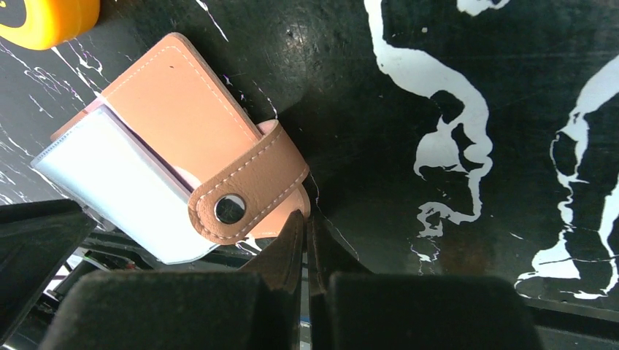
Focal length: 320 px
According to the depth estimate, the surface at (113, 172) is 0.158m from the camera.
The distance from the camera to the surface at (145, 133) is 0.138m.
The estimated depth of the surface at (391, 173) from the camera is 0.111m.
